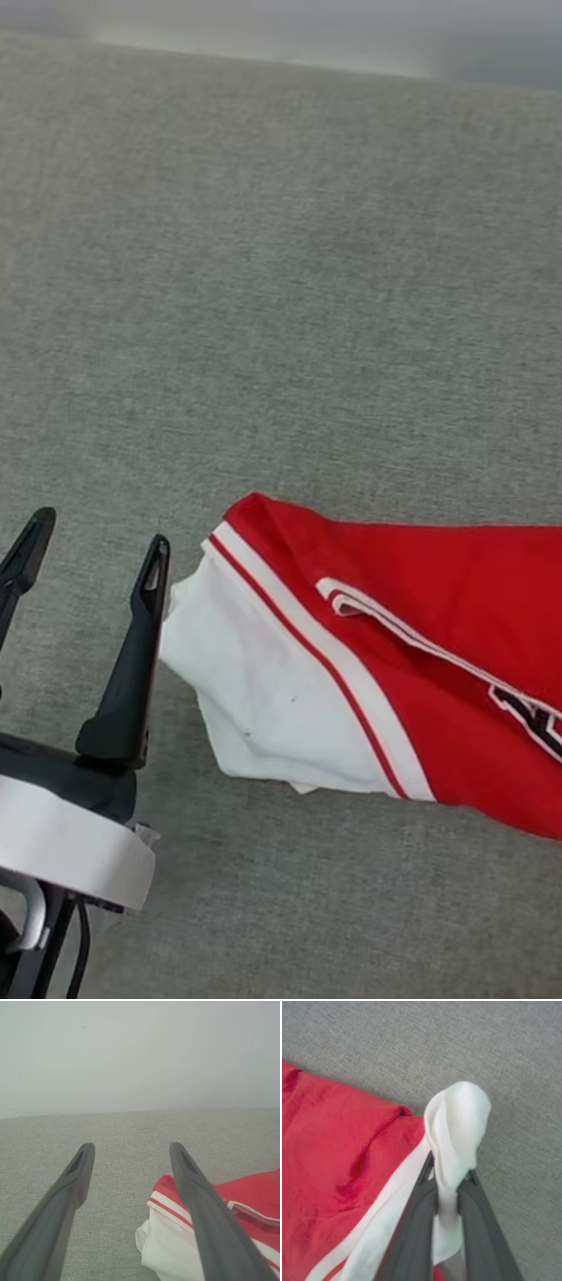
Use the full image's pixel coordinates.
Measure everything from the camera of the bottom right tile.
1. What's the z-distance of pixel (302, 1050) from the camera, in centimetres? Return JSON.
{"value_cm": 16.0}
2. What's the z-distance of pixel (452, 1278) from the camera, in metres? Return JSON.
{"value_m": 0.151}
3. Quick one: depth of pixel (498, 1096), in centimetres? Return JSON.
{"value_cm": 13.7}
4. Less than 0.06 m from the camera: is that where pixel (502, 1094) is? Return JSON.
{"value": false}
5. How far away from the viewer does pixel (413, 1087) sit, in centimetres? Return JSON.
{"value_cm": 14.7}
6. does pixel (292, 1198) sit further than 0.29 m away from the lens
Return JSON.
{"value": false}
